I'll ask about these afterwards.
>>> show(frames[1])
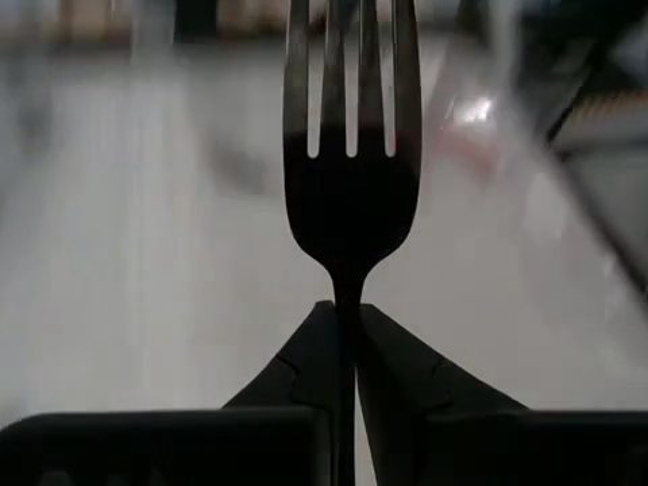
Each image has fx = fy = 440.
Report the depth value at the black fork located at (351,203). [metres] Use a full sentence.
The camera sees the black fork located at (351,203) at a depth of 0.095 m.
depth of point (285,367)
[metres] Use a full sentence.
Point (285,367) sits 0.071 m from the camera.
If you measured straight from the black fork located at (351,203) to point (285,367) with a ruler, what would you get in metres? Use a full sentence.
Measured in 3D, the distance from the black fork located at (351,203) to point (285,367) is 0.040 m.
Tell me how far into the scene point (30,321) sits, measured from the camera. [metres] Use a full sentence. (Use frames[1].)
The depth at point (30,321) is 0.283 m.
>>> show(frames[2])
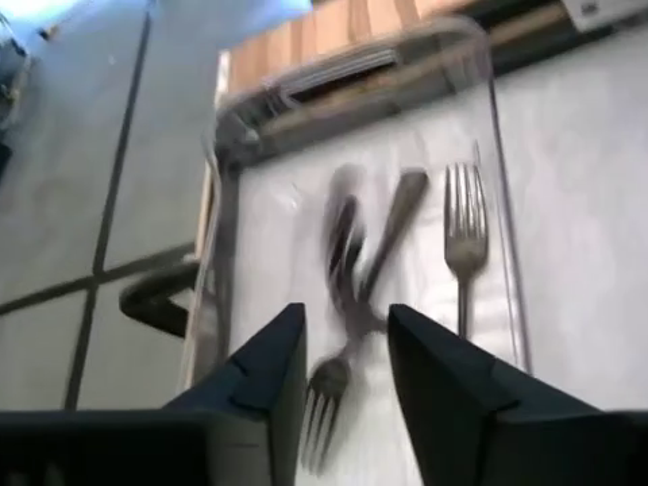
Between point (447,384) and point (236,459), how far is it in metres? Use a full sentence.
Going straight from point (236,459) to point (447,384) covers 0.041 m.
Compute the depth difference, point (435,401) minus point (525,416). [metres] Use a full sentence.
Subtracting the depth of point (525,416) from that of point (435,401) gives 0.020 m.
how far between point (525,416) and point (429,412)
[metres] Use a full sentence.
Between point (525,416) and point (429,412), the distance is 0.025 m.
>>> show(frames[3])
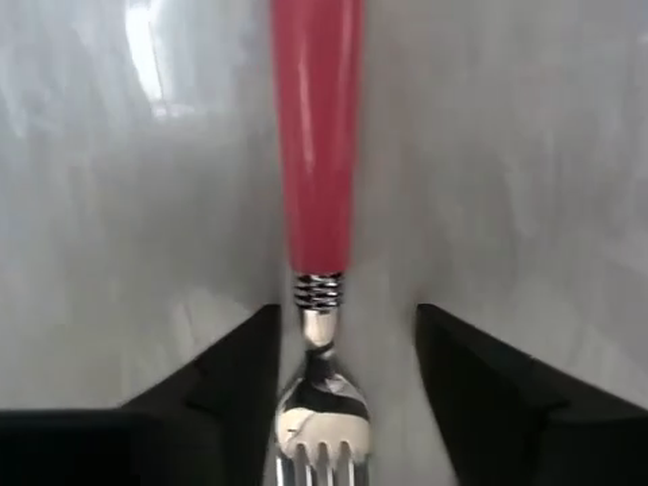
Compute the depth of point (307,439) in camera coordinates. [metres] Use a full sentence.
The depth at point (307,439) is 0.101 m.
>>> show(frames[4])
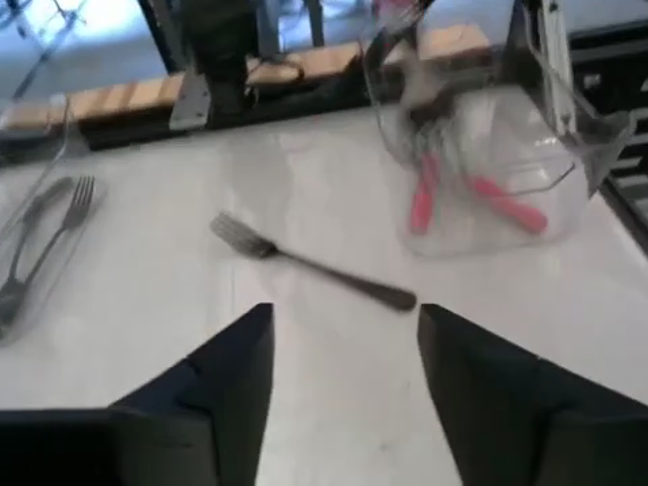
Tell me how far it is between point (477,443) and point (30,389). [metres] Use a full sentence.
The segment joining point (477,443) and point (30,389) has a length of 0.292 m.
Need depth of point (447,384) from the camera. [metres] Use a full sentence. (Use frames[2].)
Point (447,384) has a depth from the camera of 0.071 m.
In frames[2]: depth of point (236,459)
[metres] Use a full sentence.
The distance from the camera to point (236,459) is 0.042 m.
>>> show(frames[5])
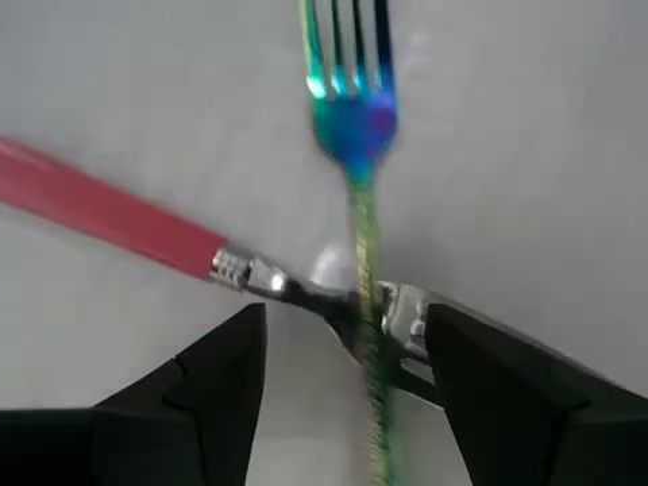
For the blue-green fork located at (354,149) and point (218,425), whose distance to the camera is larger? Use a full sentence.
Comparing point (218,425) and the blue-green fork located at (354,149), the more distant object is the blue-green fork located at (354,149).
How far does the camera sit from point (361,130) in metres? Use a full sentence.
From where the picture was taken, point (361,130) is about 0.148 m away.
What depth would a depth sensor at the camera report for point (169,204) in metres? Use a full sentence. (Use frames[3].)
Point (169,204) is at a depth of 0.091 m.
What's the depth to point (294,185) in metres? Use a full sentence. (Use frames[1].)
Along the camera's viewing axis, point (294,185) is 0.095 m out.
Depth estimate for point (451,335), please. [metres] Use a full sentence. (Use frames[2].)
Point (451,335) lies at roughly 0.086 m from the camera.
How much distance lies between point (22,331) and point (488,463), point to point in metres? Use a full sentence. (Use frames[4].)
Point (22,331) and point (488,463) are 0.322 m apart.
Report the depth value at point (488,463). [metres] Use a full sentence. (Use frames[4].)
Judging by eye, point (488,463) is 0.076 m from the camera.
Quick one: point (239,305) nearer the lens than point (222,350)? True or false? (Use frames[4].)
False.
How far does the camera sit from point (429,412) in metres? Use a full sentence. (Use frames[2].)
In camera coordinates, point (429,412) has a depth of 0.079 m.
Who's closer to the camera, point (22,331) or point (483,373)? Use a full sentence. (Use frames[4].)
Comparing how far point (22,331) and point (483,373) are from the camera, the nearer is point (483,373).
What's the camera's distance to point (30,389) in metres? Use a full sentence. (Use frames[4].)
Point (30,389) is at a depth of 0.268 m.
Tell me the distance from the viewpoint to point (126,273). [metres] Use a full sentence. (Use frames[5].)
The camera sees point (126,273) at a depth of 0.135 m.
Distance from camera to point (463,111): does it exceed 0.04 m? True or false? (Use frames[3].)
True.
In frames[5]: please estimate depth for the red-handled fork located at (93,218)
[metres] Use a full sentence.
Measured from the camera, the red-handled fork located at (93,218) is 0.127 m away.
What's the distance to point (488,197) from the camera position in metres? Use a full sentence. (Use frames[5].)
The camera sees point (488,197) at a depth of 0.163 m.
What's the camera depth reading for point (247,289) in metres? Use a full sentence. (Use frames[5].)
The distance between the lens and point (247,289) is 0.131 m.
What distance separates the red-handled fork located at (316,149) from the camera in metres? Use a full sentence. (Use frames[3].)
The red-handled fork located at (316,149) appears at a camera distance of 0.085 m.
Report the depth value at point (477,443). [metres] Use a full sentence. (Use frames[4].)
Point (477,443) appears at a camera distance of 0.079 m.
